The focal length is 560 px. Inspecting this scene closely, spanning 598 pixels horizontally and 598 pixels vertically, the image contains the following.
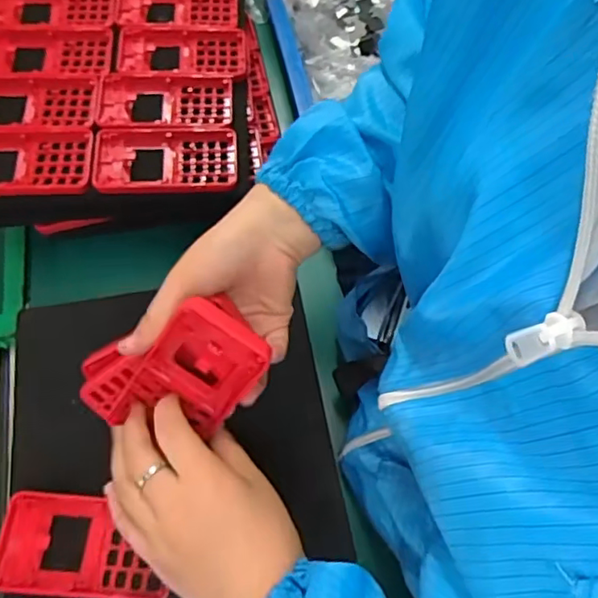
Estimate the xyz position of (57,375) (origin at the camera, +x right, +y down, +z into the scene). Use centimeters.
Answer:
(-20.2, 6.2, 48.7)

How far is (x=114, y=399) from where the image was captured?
396 mm

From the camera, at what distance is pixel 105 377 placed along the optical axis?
38.6cm

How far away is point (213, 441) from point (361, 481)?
0.14m

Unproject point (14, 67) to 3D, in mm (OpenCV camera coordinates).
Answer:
(-279, -229, 540)

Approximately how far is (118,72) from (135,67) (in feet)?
0.06

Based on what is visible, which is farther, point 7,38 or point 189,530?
point 7,38

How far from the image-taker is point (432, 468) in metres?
0.24

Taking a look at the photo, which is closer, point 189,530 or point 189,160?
point 189,530

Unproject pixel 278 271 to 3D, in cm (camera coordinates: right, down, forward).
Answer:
(-1.4, -2.0, 37.3)

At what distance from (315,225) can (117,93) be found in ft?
0.94

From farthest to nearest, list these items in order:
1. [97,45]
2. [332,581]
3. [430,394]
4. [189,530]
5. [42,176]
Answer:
[97,45], [42,176], [189,530], [332,581], [430,394]

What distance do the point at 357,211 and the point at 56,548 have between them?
0.32 metres

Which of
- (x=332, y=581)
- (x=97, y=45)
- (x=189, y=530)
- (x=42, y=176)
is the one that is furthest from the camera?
(x=97, y=45)

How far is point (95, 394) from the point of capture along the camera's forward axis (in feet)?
1.30

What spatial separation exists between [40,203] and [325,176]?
0.928ft

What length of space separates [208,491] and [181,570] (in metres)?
0.05

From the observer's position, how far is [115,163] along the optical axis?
1.628 ft

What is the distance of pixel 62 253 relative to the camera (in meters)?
0.56

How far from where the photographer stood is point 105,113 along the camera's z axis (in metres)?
0.52

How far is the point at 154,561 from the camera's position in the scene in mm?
342

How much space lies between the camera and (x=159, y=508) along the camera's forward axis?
33.0 centimetres
